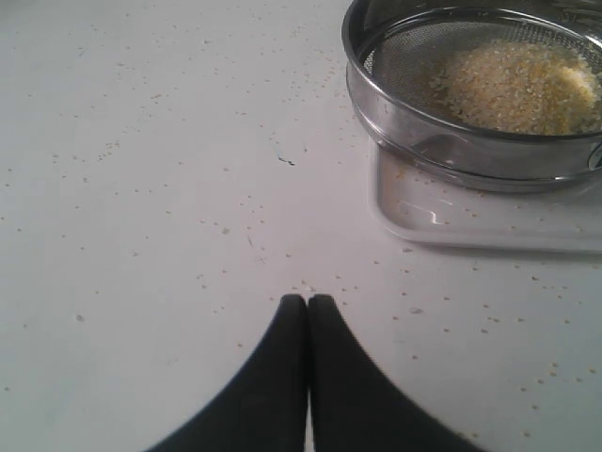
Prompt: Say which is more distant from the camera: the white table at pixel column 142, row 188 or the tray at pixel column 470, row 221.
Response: The white table

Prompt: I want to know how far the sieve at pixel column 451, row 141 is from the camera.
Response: 9.9 in

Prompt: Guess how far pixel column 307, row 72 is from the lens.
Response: 15.2 in

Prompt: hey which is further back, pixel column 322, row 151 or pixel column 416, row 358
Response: Pixel column 322, row 151

